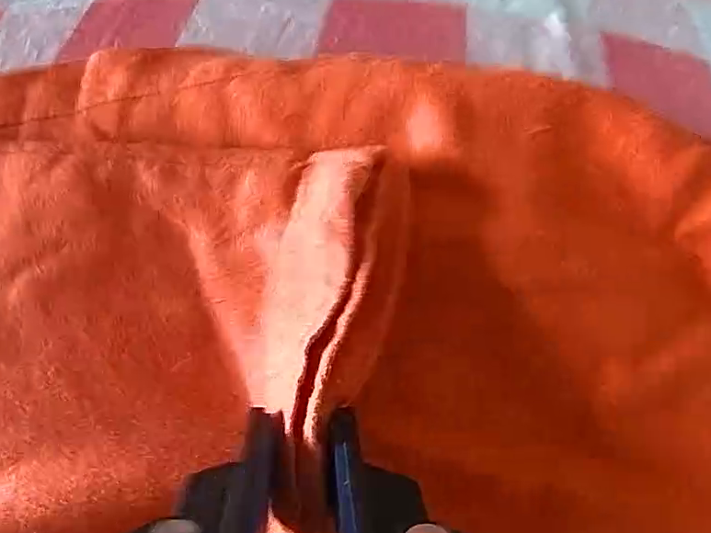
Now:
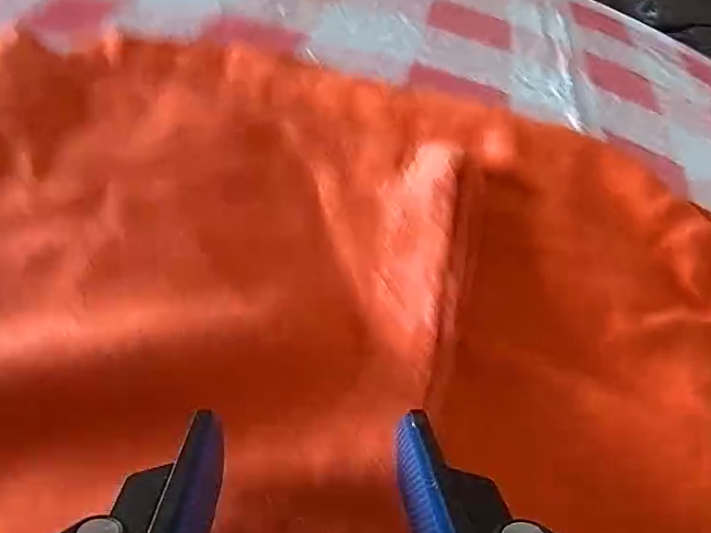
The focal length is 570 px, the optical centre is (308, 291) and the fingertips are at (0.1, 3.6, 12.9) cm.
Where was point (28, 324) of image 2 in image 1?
out of view
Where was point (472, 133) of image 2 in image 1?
[388, 120]
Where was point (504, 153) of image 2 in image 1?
[438, 142]
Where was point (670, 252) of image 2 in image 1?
[692, 240]
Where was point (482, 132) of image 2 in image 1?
[403, 115]
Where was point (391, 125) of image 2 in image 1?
[275, 133]
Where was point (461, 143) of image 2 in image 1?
[371, 141]
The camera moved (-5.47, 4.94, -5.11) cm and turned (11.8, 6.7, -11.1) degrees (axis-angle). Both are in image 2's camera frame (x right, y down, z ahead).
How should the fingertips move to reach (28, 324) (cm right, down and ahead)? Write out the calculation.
In image 1: out of view, so can't triangulate
Estimated depth ~ 14.7 cm
Right of the camera ~ -7.9 cm
Down from the camera ~ 1.0 cm
Offset = (right, down, depth) - fingertips = (-7.9, 1.0, 14.7) - (0.1, 3.6, 12.9) = (-8.0, -2.6, 1.8) cm
Would the fingertips close on that exact spot? no
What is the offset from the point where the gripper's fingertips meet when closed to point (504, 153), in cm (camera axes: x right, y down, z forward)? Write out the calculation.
In image 1: (438, 142)
Lens distortion: significant, but it mostly cancels in the depth
Without the rotation = (438, 142) rotated by (-11.8, -6.7, 11.1) degrees = (381, 284)
Shift in y = 284 - 153 = 131 px
Pixels from centre = 284 - 291 = -7 px
Depth = (focal length * move down - pixels from centre * move ahead) / shift = (570 * 4.94 - (-7) * (-5.11)) / 131 = (2815.8 - 35.77) / 131 = 2780.03 / 131 = 21.2 cm
Right of the camera ~ 7.8 cm
Down from the camera ~ -5.5 cm
Offset = (right, down, depth) - fingertips = (7.8, -5.5, 21.2) - (0.1, 3.6, 12.9) = (7.7, -9.1, 8.3) cm
Would the fingertips close on that exact spot? no
